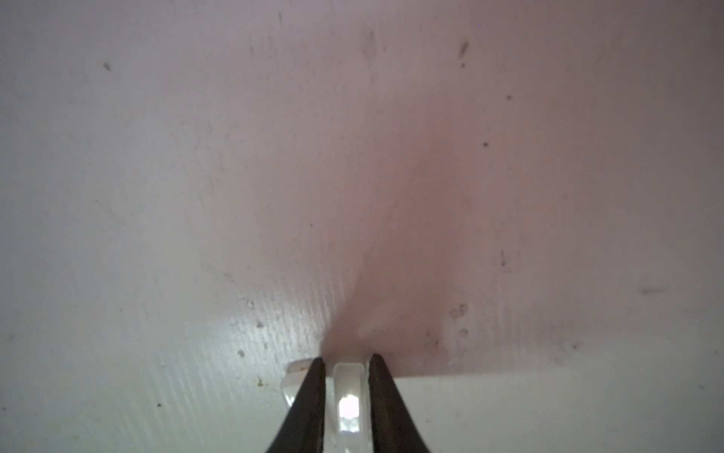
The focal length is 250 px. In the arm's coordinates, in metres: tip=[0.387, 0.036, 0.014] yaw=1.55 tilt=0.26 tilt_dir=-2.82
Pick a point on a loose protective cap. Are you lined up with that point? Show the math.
Loose protective cap: pixel (349, 391)
Spot straight below the gripper: (351, 370)
Offset right in the image ≈ -0.001 m
Offset up in the image ≈ -0.008 m
Image right, in the arm's axes = (cos(yaw), sin(yaw)) = (cos(1.55), sin(1.55)) = (0.021, 1.000)
Image up, in the arm's axes = (-sin(yaw), cos(yaw)) = (-1.000, 0.021)
Move = offset right * image right + offset up * image up = -0.001 * (0.021, 1.000) + (-0.008) * (-1.000, 0.021) = (0.008, -0.001) m
Goal = tip + move = (0.387, 0.036) + (0.008, -0.001) = (0.395, 0.035) m
Length of the move = sqrt(0.008^2 + (-0.001)^2) = 0.008 m
Lined up (within 0.02 m)? 0.008 < 0.02, so yes
